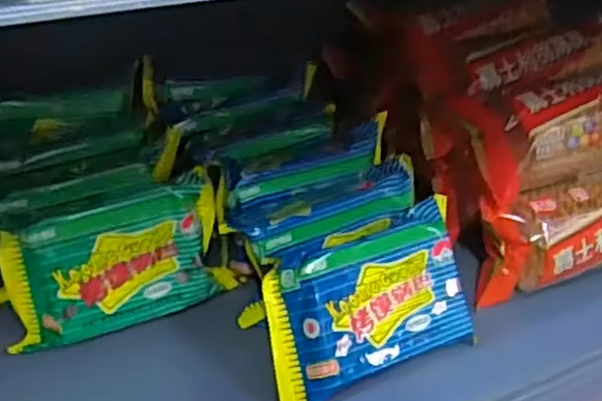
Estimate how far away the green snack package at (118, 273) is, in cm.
48.7
